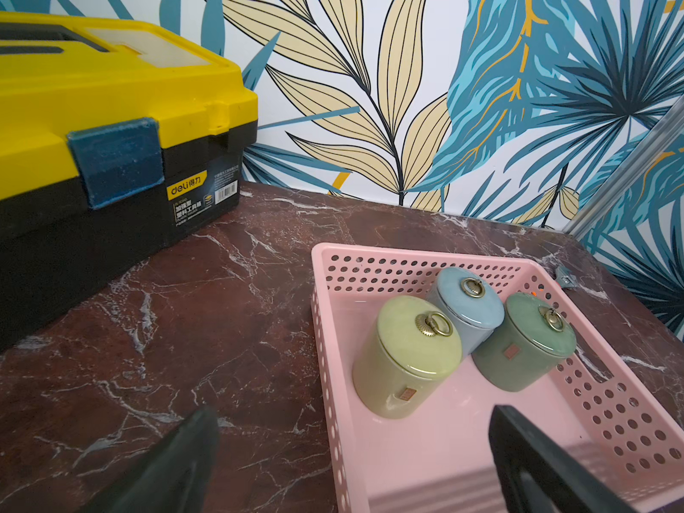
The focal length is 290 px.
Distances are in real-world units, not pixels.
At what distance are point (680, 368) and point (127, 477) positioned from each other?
0.764 m

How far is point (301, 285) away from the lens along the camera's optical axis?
374 millimetres

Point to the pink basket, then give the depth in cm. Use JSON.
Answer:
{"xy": [466, 449], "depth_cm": 28.4}

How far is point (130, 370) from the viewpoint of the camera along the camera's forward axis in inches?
10.14

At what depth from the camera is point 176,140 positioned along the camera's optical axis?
27.5 centimetres

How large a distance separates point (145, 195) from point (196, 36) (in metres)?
0.246

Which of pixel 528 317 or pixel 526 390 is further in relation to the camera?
pixel 526 390

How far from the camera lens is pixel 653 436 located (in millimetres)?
276

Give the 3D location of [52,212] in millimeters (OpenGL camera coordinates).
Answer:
(-204, 29, -211)

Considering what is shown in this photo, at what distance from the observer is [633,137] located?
633 millimetres

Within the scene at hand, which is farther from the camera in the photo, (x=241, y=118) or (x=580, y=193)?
(x=580, y=193)

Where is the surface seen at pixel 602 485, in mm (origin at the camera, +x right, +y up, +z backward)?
(57, -46, -60)

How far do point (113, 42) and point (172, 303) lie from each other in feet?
0.796

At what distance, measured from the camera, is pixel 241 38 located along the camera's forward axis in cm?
40.4

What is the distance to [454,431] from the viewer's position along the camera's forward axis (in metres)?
0.293

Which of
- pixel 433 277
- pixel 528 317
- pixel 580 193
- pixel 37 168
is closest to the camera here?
pixel 37 168

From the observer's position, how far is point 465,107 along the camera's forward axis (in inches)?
20.57

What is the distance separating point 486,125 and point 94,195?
1.995 ft
